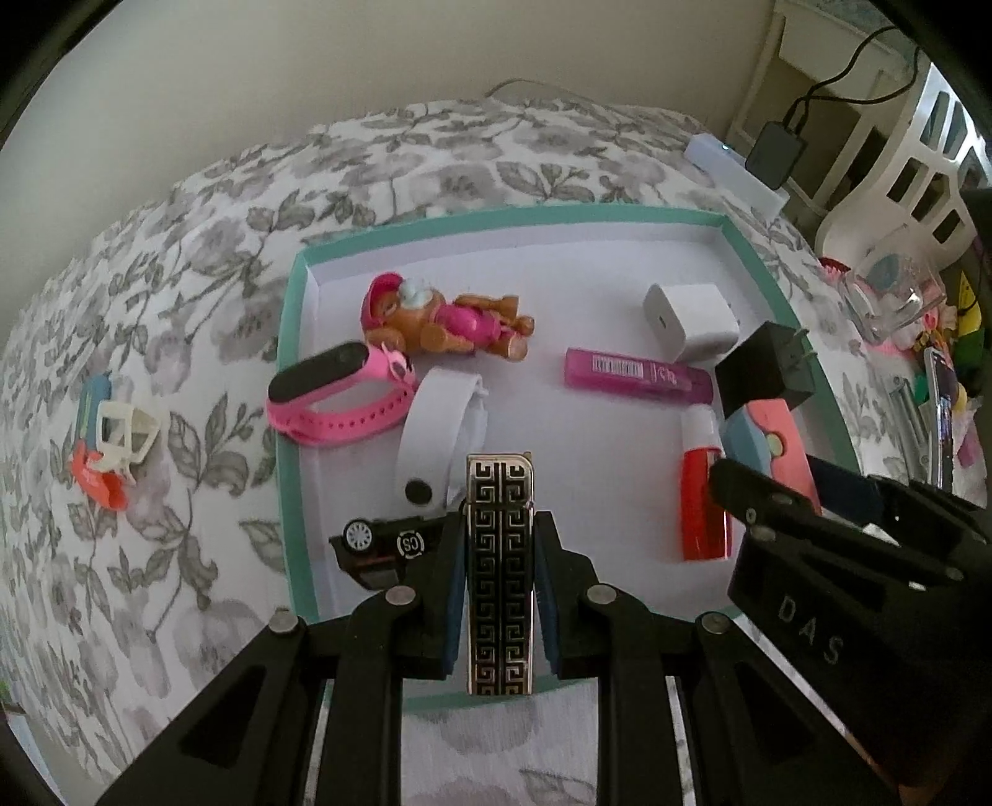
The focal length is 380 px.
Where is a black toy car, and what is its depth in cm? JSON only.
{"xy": [373, 552], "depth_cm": 12.3}
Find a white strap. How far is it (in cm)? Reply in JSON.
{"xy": [446, 418], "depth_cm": 12.9}
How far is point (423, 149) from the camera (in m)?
0.264
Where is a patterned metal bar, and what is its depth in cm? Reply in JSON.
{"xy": [501, 480], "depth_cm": 11.3}
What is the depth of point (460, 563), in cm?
9.5
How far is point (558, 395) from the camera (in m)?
0.182
